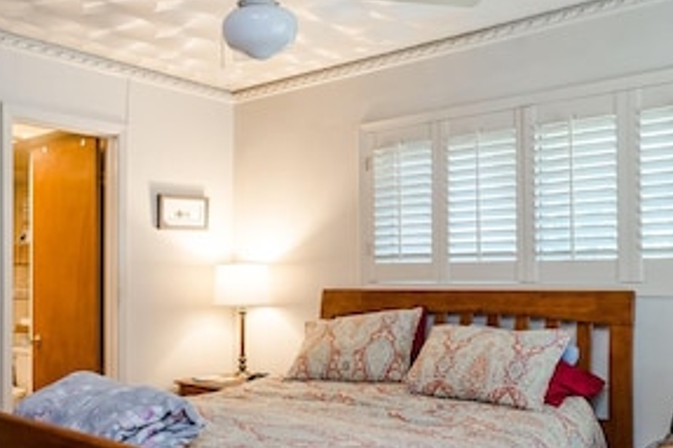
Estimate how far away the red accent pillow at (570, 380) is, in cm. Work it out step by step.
Endpoints: (546, 389), (604, 388)
Actual size ≈ 23.4 cm
Size in the image = √((604 - 546)² + (389 - 388)²) = 58 px
Focal length ≈ 750 px
Distance = focal length · actual size / size in the image = 750 · 23.4 / 58 = 302.6 cm
